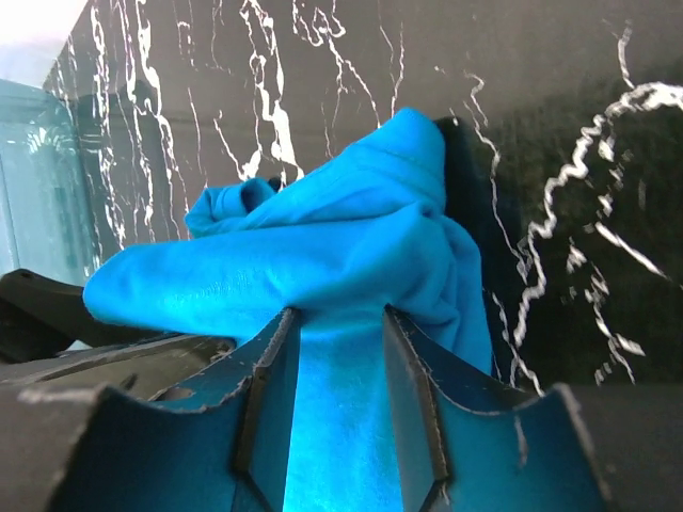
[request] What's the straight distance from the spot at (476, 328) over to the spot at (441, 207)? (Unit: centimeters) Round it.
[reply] 4
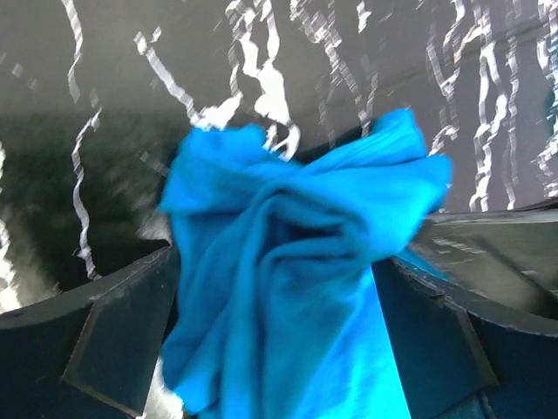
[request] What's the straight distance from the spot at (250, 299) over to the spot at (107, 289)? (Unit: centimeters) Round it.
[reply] 6
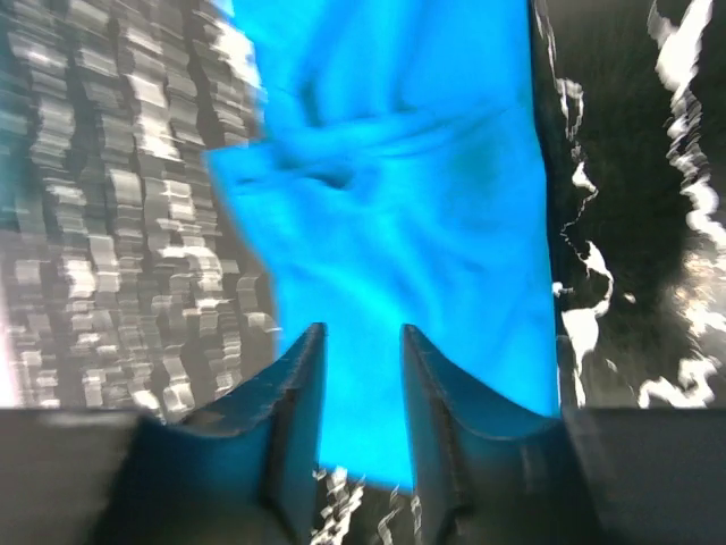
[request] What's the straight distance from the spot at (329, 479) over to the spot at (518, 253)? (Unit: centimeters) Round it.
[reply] 19
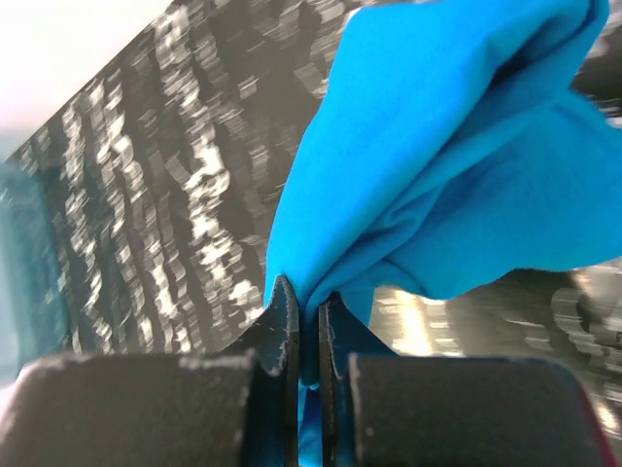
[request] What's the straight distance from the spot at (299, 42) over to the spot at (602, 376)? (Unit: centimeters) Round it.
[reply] 32
